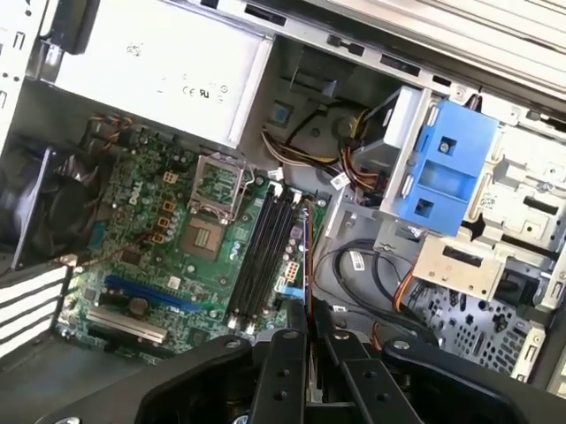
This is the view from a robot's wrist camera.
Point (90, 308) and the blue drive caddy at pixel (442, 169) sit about 37 cm from each other.
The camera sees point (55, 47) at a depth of 22 cm.
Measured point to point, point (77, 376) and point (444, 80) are 41 cm apart.
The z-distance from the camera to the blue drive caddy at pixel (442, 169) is 23 cm.
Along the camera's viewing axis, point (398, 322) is 37 cm out.
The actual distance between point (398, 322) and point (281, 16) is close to 31 cm.
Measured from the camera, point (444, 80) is 23 cm away.
